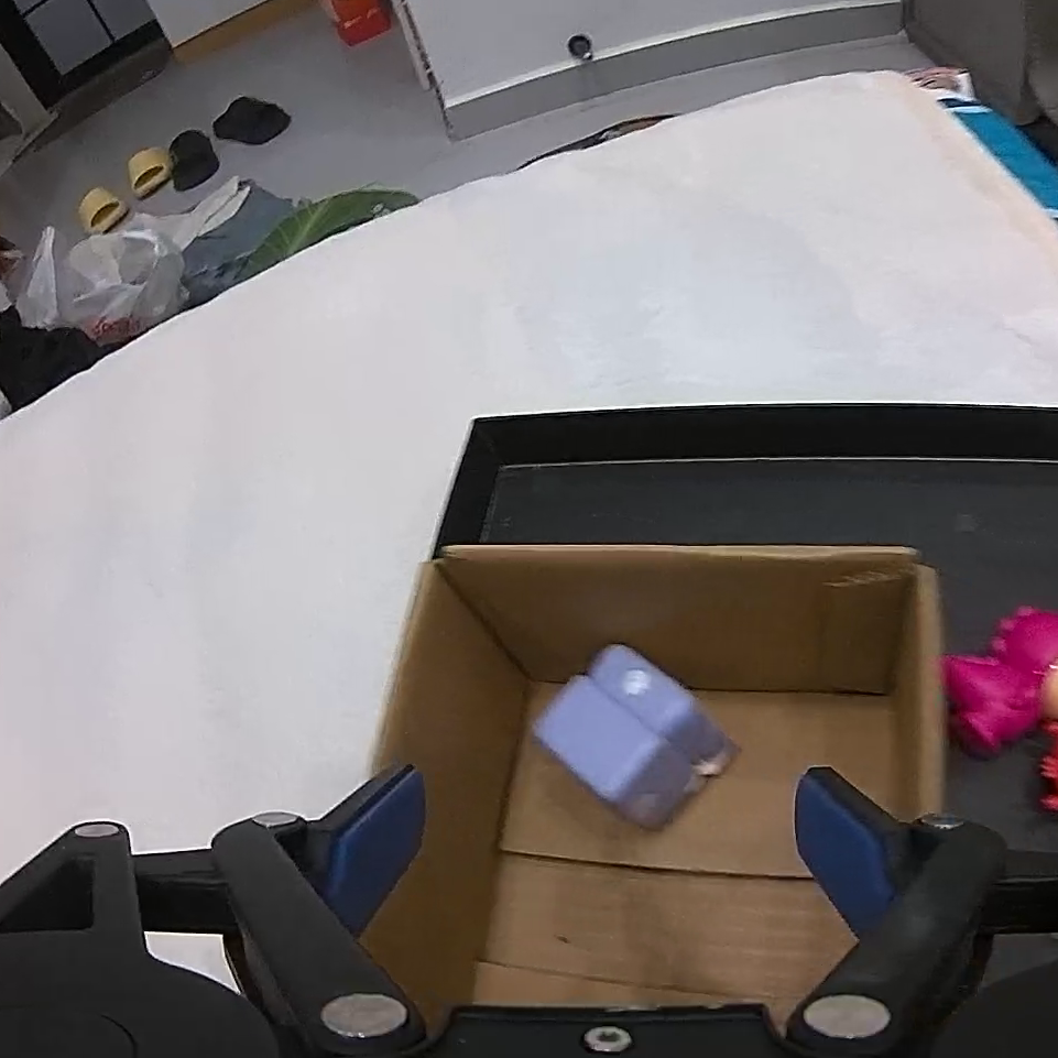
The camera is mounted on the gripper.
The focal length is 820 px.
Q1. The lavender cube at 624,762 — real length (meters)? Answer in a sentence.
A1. In the real world, the longest dimension of the lavender cube at 624,762 is about 0.058 m.

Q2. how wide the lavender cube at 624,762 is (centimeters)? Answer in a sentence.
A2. The real width of the lavender cube at 624,762 is roughly 2.7 cm.

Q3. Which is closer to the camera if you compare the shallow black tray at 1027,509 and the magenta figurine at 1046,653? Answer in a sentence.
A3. Of the shallow black tray at 1027,509 and the magenta figurine at 1046,653, the one in front from the camera's view is the magenta figurine.

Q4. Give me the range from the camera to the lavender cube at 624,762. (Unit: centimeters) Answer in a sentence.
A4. From the lens, the lavender cube at 624,762 is about 25.9 cm away.

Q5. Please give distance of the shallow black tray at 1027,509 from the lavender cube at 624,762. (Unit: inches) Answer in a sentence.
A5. Measured in 3D, the distance from the shallow black tray at 1027,509 to the lavender cube at 624,762 is 8.3 in.

